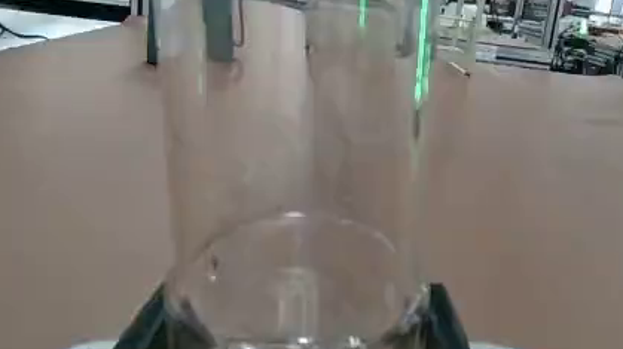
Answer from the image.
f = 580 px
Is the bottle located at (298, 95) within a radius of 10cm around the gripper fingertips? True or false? True.
